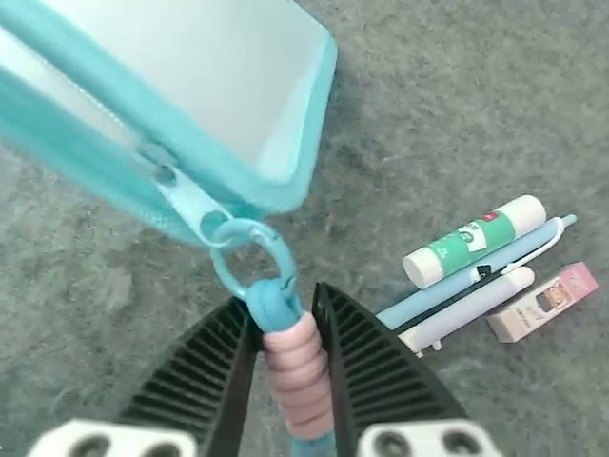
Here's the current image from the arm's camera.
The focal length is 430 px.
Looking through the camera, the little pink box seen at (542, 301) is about 0.228 meters away.
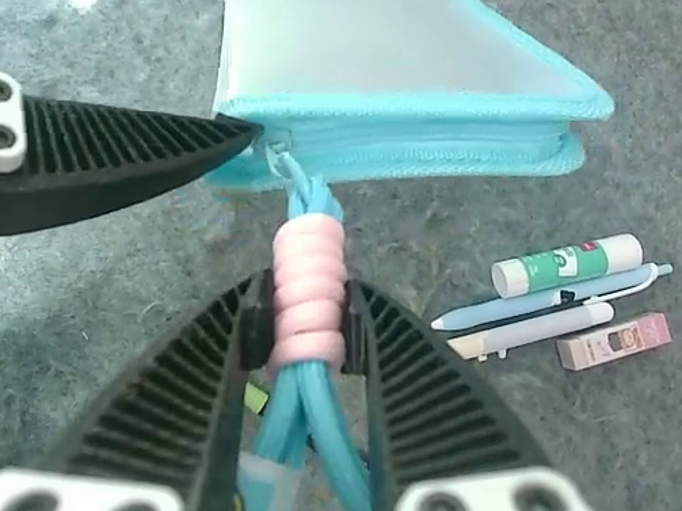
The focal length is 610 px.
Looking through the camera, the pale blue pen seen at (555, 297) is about 0.337 meters away.
